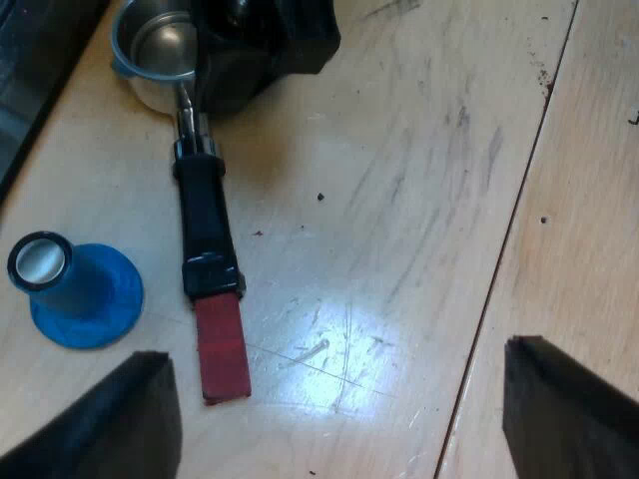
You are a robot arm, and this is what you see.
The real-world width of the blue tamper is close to 2 inches.
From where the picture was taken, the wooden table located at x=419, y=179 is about 13 inches away.
